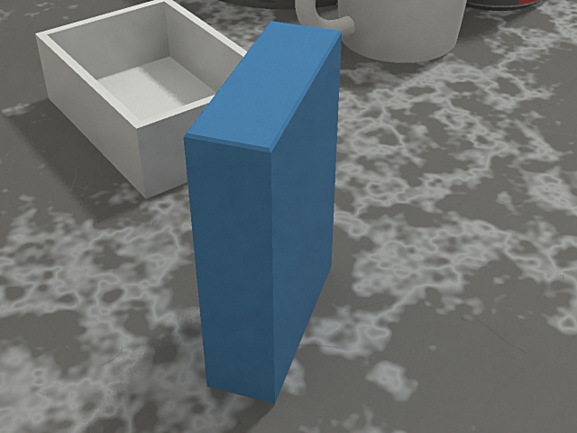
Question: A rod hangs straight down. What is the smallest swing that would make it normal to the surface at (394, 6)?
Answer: 86°

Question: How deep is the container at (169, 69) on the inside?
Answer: 0.031 meters

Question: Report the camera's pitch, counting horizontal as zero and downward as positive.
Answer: 39°

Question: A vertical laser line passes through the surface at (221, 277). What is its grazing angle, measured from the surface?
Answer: 0°

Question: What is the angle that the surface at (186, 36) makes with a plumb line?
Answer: 0°

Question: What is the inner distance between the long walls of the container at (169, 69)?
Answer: 0.063 meters

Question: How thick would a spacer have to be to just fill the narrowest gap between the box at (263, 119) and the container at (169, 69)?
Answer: 0.061 meters

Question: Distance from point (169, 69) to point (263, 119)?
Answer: 0.225 meters

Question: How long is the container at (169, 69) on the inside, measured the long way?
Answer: 0.093 meters

